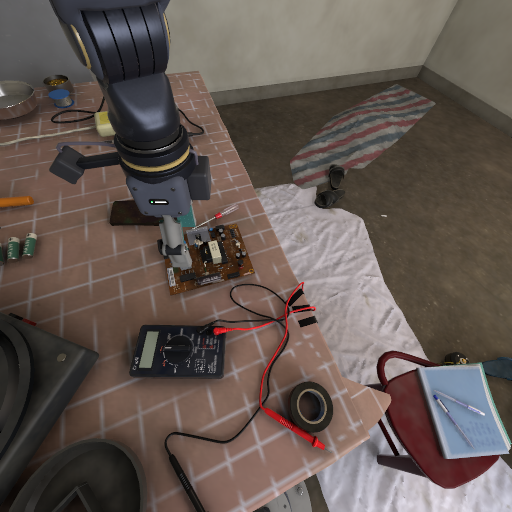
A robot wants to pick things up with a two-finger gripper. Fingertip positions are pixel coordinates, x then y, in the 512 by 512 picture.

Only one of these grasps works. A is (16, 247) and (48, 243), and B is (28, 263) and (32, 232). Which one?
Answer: B

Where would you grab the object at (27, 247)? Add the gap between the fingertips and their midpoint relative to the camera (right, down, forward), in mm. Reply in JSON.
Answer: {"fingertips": [[26, 264], [40, 230]], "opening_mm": 76, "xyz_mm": [-402, -16, 440]}

